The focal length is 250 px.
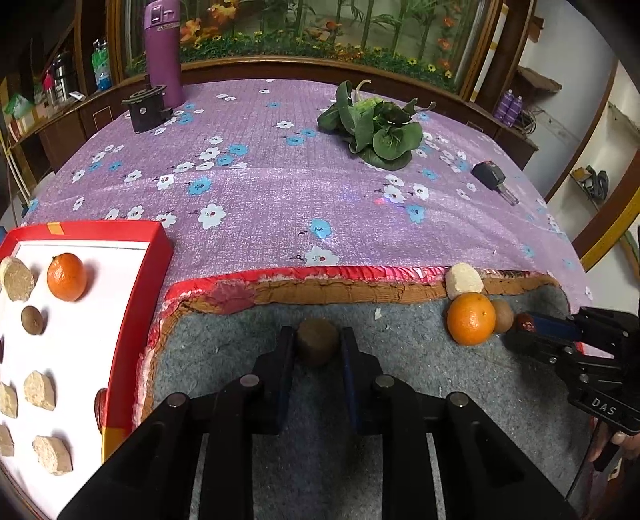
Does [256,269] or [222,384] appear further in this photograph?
[256,269]

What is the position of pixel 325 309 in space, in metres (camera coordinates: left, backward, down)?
(-0.005, -0.134, 0.021)

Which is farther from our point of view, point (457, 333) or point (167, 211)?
point (167, 211)

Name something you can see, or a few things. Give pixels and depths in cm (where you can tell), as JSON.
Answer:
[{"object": "red box", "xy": [132, 320], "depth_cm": 9.9}, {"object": "round brown fruit", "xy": [317, 342], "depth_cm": 11.2}, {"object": "black key fob", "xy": [490, 174], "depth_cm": 27.1}, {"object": "purple flask", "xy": [163, 48]}, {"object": "purple flowered cloth", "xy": [280, 192], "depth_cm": 19.7}]

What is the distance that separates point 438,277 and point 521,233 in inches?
7.87

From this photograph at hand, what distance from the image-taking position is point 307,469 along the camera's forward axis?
0.090 meters

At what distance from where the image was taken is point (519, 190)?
1.010ft

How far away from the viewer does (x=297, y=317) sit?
12.9 cm

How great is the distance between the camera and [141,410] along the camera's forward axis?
86 millimetres

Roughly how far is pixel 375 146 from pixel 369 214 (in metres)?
0.103

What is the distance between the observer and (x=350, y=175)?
22.4cm

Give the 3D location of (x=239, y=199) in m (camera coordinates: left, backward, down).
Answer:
(0.064, -0.189, -0.059)

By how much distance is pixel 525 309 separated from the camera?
0.161 meters

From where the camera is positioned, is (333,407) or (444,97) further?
(444,97)

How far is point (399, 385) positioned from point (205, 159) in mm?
255

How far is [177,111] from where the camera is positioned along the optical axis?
30.0 cm

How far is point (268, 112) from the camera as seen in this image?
0.305 metres

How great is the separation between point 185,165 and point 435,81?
1.311 meters
